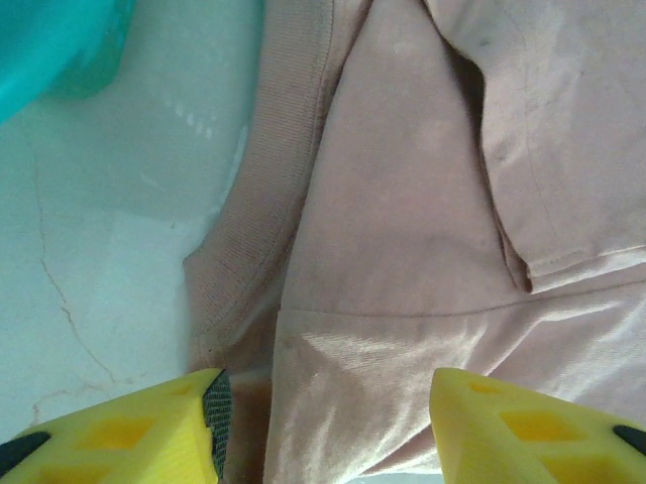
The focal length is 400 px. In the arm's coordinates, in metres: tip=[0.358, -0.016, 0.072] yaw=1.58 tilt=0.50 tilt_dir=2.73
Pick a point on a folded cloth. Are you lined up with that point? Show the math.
Folded cloth: pixel (404, 253)
Where the gripper would land: (303, 345)
Offset right in the image ≈ 0.040 m
Offset up in the image ≈ 0.030 m
Image right, in the arm's axes = (cos(yaw), sin(yaw)) = (cos(1.58), sin(1.58)) = (-0.009, 1.000)
Image up, in the arm's axes = (-sin(yaw), cos(yaw)) = (-1.000, -0.009)
Move = offset right × image right + offset up × image up = 0.040 × (-0.009, 1.000) + 0.030 × (-1.000, -0.009) = (-0.030, 0.040) m
Target = tip + move = (0.358, -0.016) + (-0.030, 0.040) = (0.328, 0.024) m
Length of the move = √((-0.030)² + 0.040²) = 0.050 m
Lined up (within 0.02 m)? 0.050 ≥ 0.02, so no
